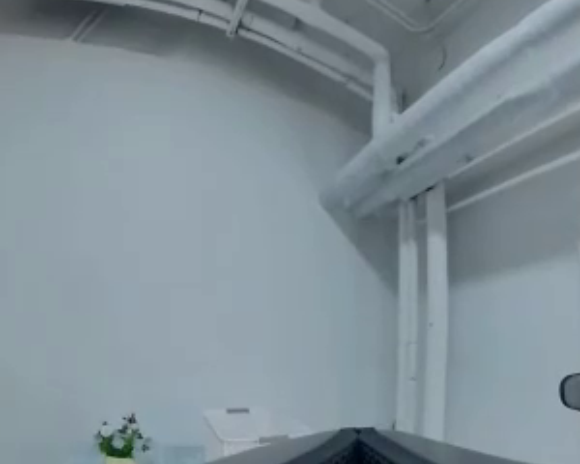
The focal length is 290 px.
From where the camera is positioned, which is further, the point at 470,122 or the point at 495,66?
the point at 470,122

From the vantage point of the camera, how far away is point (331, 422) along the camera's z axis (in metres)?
1.25

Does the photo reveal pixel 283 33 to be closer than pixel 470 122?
No

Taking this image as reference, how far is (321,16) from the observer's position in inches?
55.38

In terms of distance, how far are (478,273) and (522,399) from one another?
593 millimetres

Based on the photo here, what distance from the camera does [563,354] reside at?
2.230 feet

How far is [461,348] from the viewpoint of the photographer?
111.2 centimetres

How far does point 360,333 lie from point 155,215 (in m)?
1.17

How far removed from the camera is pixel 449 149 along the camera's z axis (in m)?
1.07

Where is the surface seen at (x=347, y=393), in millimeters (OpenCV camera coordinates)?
(272, 831, 1336)

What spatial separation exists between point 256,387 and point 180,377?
0.33 metres

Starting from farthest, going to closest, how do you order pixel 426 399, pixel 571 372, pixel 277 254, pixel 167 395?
pixel 277 254 → pixel 167 395 → pixel 426 399 → pixel 571 372

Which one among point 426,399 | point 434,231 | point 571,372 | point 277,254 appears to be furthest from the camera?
point 277,254

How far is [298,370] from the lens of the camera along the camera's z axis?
4.259ft

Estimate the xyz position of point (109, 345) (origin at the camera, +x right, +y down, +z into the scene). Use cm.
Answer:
(-73.8, 41.6, 106.2)

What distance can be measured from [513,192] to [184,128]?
1.61m

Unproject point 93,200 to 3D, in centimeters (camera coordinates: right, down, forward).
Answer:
(-85.8, -16.1, 123.1)

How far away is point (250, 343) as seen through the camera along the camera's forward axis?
126.8cm

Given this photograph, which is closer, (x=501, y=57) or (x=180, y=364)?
(x=501, y=57)

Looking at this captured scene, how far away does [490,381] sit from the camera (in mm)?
917

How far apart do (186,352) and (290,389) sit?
0.50m

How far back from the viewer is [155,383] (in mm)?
1071

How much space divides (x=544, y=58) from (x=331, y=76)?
1235 millimetres
